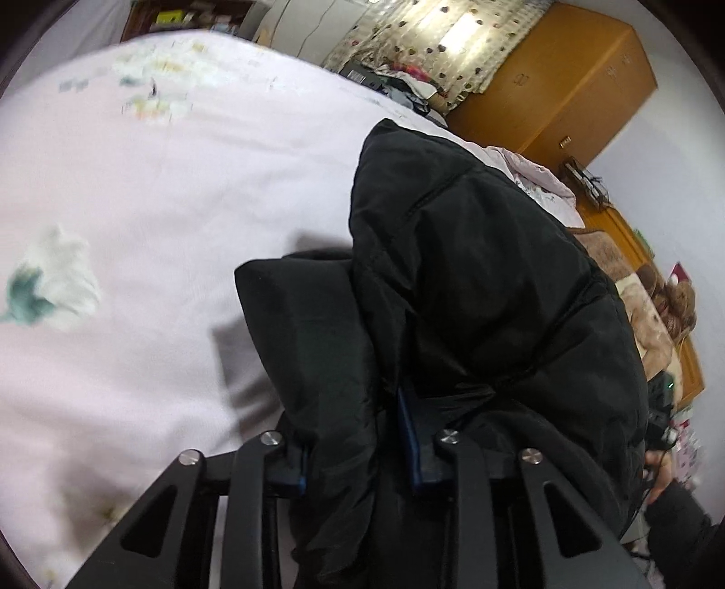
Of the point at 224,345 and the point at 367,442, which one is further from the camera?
the point at 224,345

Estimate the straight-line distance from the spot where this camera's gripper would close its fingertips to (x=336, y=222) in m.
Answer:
0.144

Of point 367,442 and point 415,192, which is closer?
point 367,442

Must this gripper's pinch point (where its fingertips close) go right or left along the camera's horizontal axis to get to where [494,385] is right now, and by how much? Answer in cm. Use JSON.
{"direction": "right", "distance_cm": 6.1}

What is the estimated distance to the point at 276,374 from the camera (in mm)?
97

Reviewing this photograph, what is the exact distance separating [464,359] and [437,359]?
0.041ft

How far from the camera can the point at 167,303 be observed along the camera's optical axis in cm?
11.1

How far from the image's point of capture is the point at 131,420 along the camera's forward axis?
0.077m

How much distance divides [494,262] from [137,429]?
0.159 metres

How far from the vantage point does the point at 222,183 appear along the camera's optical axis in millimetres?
169

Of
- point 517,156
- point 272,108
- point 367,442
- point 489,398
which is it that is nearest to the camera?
point 367,442

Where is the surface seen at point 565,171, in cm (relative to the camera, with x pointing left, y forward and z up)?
(-124.9, 117.7, 83.7)

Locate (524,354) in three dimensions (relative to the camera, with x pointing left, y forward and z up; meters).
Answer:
(-0.070, 0.101, -0.018)

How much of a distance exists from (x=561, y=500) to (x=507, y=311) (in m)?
0.075

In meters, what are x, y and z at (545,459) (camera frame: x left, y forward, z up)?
(-0.058, 0.062, -0.046)

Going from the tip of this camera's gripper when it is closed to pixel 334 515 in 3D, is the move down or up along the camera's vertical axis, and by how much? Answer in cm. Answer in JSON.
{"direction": "down", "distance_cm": 3.1}

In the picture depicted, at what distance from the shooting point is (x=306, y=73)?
51.4 centimetres

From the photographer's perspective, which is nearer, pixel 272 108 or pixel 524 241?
pixel 524 241

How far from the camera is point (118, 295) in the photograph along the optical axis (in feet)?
0.311

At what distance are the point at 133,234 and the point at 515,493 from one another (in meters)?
0.201

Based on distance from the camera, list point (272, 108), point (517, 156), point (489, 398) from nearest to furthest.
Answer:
point (489, 398), point (272, 108), point (517, 156)

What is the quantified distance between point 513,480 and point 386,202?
0.379ft

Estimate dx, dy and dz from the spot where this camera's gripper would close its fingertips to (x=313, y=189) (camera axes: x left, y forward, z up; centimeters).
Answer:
(3.9, 9.9, 14.2)

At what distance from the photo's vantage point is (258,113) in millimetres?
250

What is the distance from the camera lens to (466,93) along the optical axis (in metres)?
1.363

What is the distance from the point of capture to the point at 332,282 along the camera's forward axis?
11.2 cm

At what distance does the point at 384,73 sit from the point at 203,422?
177.9cm
